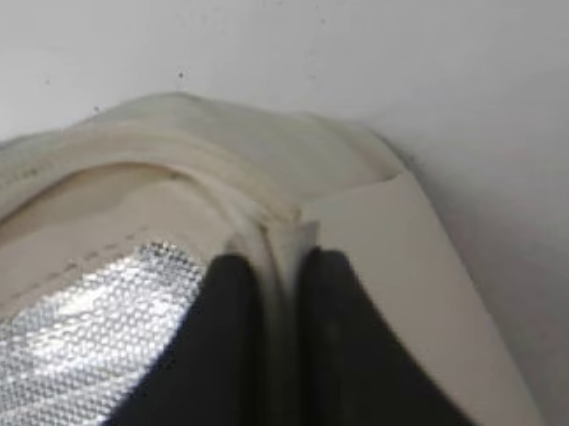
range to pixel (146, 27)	0.27 m.
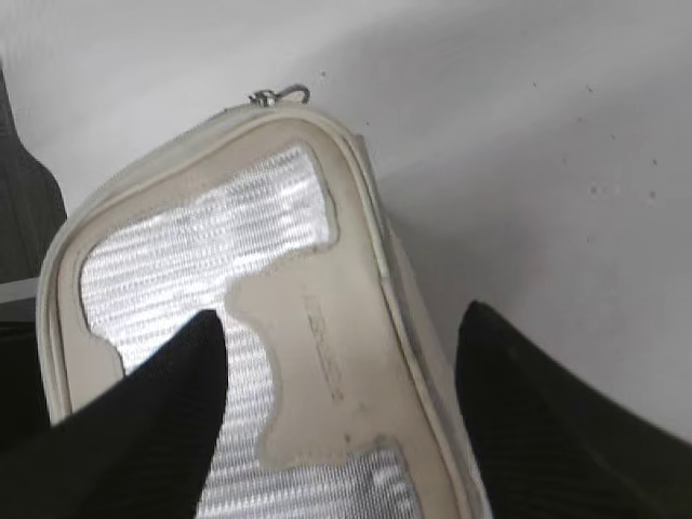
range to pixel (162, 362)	0.09 m.
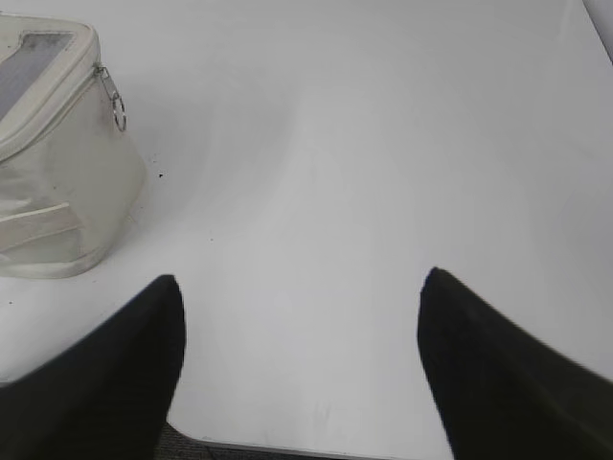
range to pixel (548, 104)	0.49 m.
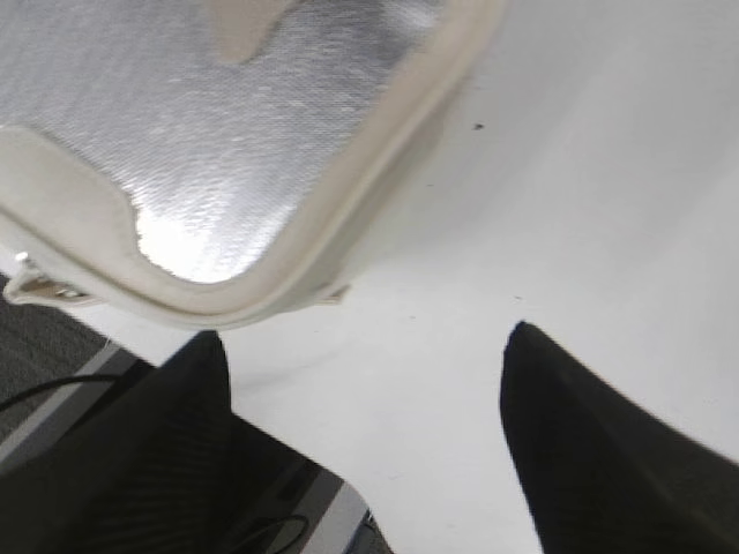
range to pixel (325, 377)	0.30 m.
